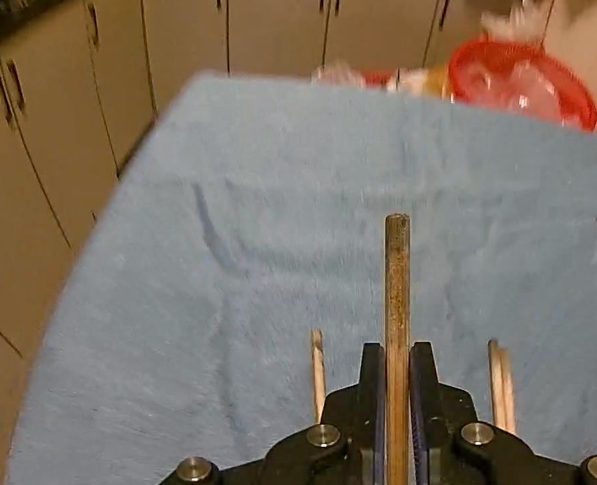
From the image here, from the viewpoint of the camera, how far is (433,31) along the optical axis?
1.259 meters

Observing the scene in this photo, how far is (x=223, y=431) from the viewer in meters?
0.232

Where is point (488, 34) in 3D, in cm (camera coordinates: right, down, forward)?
(56.5, -66.7, 107.5)

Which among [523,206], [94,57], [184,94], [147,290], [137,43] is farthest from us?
[137,43]

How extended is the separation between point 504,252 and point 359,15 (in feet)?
4.037

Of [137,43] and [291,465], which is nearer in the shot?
[291,465]

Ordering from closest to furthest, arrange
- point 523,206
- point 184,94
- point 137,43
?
point 523,206 < point 184,94 < point 137,43

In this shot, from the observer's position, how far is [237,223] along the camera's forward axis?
0.348 m

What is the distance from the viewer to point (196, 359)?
0.265 meters

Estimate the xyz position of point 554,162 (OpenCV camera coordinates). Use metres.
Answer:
(0.314, -0.104, 0.435)

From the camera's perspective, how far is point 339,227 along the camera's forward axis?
13.67 inches

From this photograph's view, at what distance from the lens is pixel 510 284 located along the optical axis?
308 mm

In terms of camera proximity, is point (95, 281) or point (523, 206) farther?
point (523, 206)

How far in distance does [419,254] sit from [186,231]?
7.74 inches

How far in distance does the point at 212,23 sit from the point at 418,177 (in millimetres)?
1305

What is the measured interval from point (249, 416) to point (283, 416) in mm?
21

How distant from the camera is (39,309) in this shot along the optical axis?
1041mm

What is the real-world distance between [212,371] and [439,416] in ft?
0.671

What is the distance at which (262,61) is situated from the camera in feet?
4.808

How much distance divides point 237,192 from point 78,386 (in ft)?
0.707

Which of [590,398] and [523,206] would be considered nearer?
[590,398]

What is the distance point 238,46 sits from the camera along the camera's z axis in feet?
4.682

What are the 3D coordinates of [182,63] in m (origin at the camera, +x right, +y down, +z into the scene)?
(-0.497, -0.705, 1.505)
